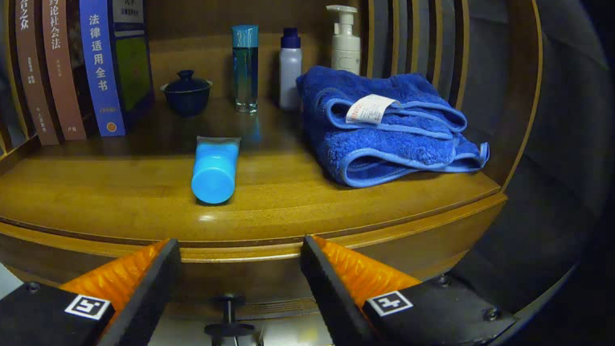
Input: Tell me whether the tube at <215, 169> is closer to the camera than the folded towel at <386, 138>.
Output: yes
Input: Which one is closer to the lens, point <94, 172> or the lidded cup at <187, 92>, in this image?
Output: point <94, 172>
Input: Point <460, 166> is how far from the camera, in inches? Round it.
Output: about 9 in
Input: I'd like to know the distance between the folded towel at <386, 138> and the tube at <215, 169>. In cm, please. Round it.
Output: about 13 cm
